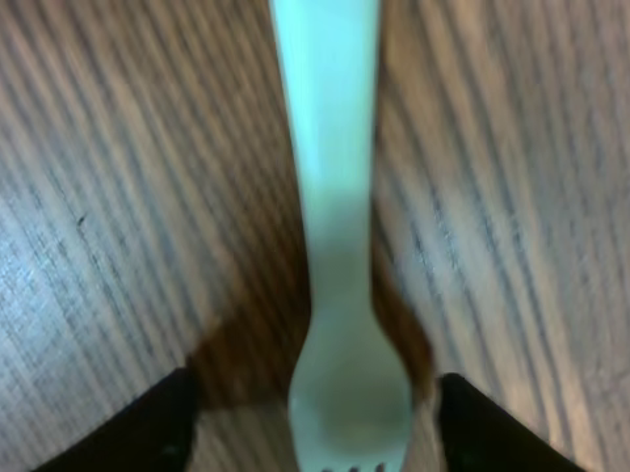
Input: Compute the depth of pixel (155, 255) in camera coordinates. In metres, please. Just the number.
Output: 0.09
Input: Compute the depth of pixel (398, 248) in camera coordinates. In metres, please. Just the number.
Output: 0.09
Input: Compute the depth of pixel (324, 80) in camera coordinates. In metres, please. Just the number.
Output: 0.08
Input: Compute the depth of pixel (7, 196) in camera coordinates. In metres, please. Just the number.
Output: 0.08
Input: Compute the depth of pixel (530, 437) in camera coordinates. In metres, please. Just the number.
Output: 0.06
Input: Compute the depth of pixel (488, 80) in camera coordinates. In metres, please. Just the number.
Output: 0.09
